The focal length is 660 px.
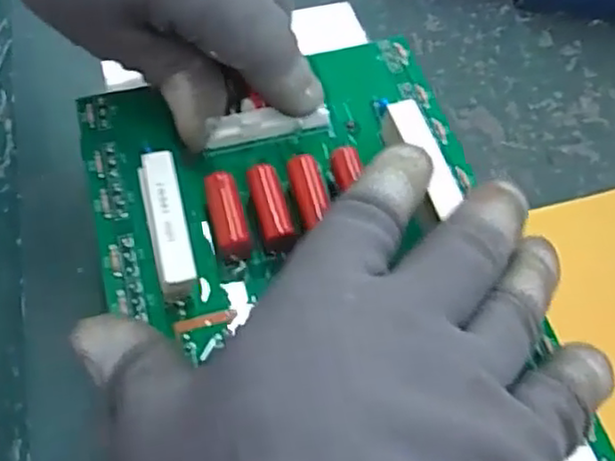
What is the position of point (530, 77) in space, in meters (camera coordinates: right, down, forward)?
(0.139, -0.098, 0.434)

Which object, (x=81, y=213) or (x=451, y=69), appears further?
(x=451, y=69)

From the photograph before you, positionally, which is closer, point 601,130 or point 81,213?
point 81,213

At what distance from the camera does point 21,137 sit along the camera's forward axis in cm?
37.4

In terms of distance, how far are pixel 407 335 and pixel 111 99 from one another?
0.154m

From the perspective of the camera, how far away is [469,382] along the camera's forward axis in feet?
0.543

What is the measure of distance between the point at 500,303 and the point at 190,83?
0.388ft

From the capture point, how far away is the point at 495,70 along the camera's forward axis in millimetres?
434

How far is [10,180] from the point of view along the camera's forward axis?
35.9 centimetres

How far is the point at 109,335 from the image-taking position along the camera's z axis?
0.200 metres

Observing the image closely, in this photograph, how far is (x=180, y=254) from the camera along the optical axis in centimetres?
20.8

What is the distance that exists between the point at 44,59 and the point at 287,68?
25.5 cm

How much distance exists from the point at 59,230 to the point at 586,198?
29.6 cm

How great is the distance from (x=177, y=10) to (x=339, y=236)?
0.080 meters

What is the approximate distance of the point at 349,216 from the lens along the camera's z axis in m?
0.194

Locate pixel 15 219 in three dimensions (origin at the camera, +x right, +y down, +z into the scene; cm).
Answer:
(-16.3, -0.6, 35.1)

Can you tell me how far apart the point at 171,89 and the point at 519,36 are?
307 mm

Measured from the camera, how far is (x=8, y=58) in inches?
15.48

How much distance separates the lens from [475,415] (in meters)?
0.160

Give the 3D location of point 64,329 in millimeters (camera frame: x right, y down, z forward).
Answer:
(-125, 51, 332)
